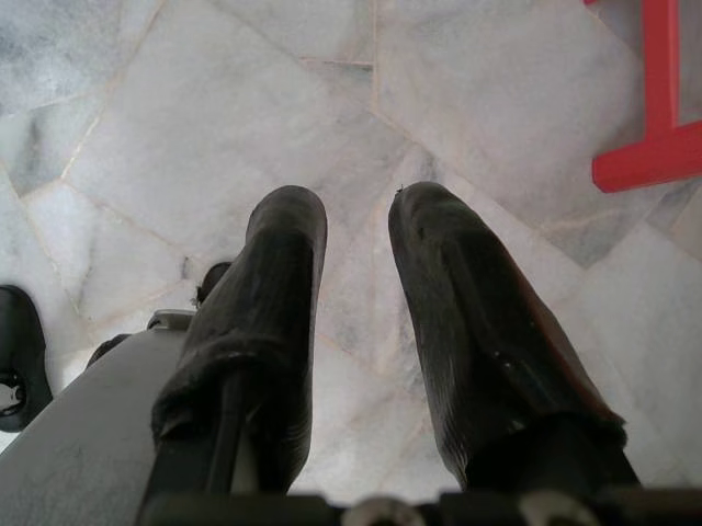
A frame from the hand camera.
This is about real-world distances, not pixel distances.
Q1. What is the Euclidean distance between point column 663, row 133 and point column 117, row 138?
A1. I get 73.8 centimeters.

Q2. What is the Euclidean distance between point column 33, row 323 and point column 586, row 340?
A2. I get 83.0 centimeters.

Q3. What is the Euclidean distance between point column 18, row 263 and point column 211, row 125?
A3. I get 31.4 centimeters.

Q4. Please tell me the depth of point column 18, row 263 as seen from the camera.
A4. 58.7 centimeters or so.

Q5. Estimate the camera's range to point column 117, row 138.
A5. Estimated at 59.1 centimeters.

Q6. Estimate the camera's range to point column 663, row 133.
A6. I'd say 60.3 centimeters.

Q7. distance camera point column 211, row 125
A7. It's about 60.7 centimeters away.

